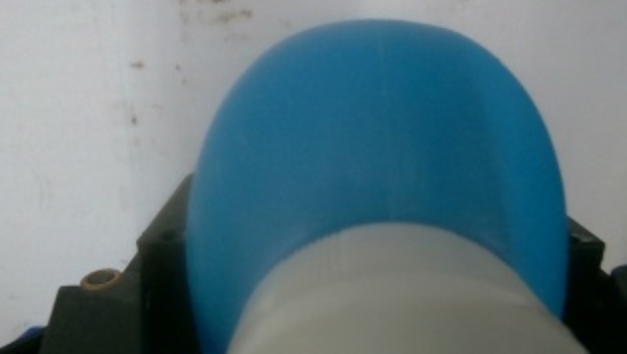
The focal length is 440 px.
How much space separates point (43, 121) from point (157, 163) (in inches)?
2.85

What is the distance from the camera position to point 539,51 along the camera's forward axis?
0.225 metres

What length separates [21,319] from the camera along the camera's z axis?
0.983ft

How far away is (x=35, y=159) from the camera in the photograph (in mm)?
263

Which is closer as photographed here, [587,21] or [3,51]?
[587,21]

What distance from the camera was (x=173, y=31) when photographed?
0.771 feet

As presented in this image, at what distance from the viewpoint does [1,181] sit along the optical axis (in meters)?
0.269

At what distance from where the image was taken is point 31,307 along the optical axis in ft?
0.971

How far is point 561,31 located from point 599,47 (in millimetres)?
22

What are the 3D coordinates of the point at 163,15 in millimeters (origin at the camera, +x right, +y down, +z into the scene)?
(-81, -87, 233)

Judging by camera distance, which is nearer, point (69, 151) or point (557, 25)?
point (557, 25)

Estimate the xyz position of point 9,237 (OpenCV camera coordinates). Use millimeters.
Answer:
(-201, 40, 281)

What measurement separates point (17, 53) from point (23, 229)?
0.112 m

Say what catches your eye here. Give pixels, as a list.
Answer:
- rounded blue shoulder (377, 131)

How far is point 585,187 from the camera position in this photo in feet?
0.798

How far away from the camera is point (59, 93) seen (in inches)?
9.82

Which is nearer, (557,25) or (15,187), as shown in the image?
(557,25)

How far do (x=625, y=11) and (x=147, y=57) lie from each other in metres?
0.249
